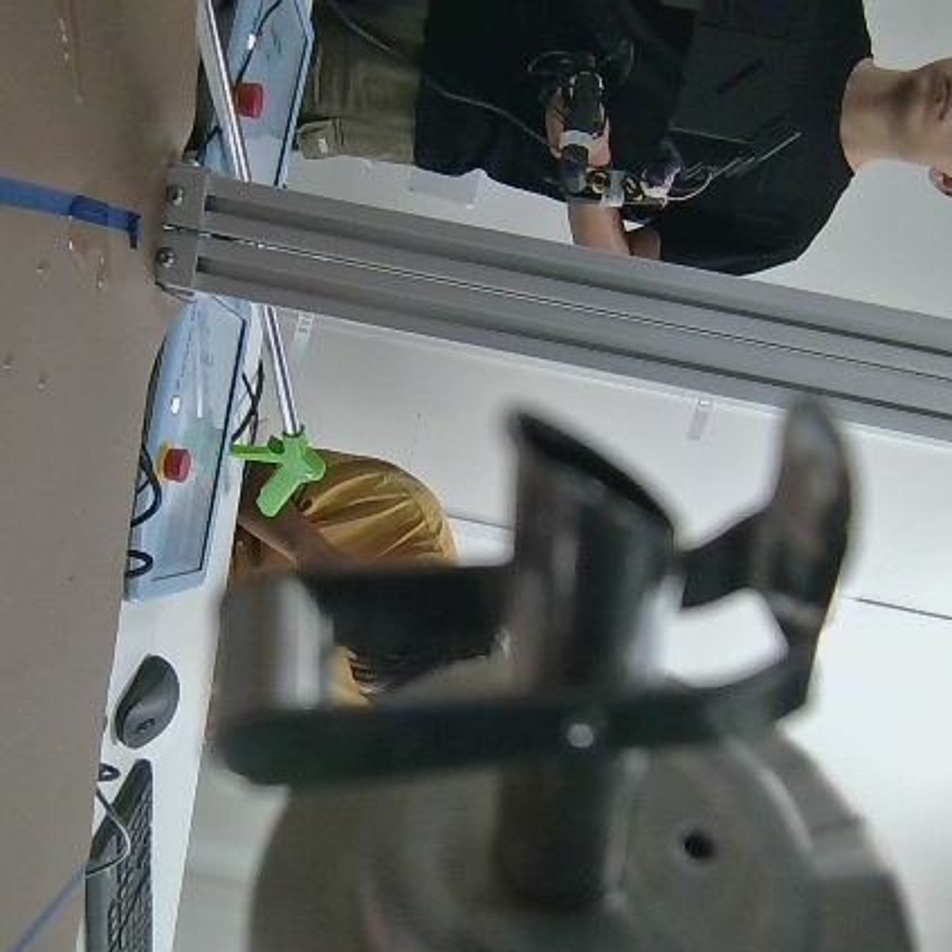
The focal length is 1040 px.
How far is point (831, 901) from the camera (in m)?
0.17
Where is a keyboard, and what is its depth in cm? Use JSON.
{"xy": [120, 892], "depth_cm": 107.4}
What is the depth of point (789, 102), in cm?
110.9
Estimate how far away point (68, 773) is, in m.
0.61
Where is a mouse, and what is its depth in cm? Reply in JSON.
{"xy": [149, 697], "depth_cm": 103.3}
